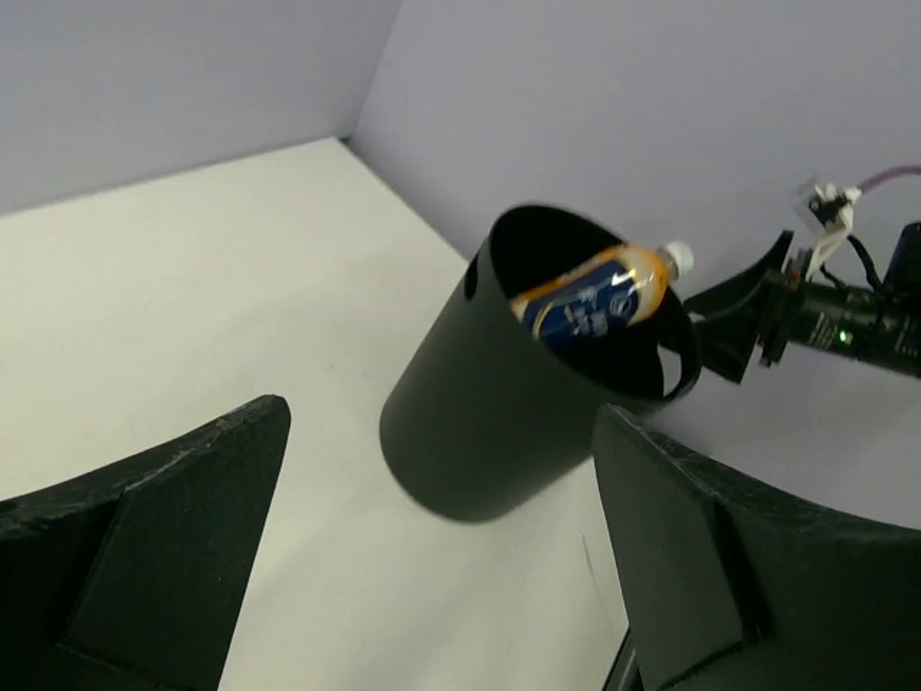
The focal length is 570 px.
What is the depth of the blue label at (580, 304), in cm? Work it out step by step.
True size ≈ 4.9 cm
Opposite edges: (569, 283), (597, 337)
Size in pixels = √((597 − 569)² + (337 − 283)²) = 61 px
Distance = focal length × true size / size in pixels = 570 × 4.9 / 61 = 45.8 cm
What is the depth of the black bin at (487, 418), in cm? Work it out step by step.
True size ≈ 17.1 cm
Opposite edges: (463, 280), (584, 458)
Size in pixels = √((584 − 463)² + (458 − 280)²) = 215 px
Distance = focal length × true size / size in pixels = 570 × 17.1 / 215 = 45.3 cm
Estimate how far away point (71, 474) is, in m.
0.420
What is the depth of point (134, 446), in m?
0.452
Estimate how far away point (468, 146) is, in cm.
76.2
